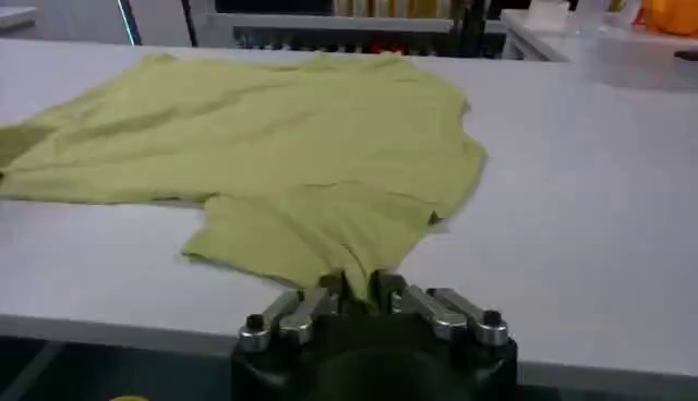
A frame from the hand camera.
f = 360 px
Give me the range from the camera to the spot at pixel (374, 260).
25.4 centimeters
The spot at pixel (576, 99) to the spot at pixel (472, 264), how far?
40.1 centimeters
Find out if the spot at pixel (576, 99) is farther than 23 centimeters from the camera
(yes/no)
yes
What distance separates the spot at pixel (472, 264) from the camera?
25.7 centimeters
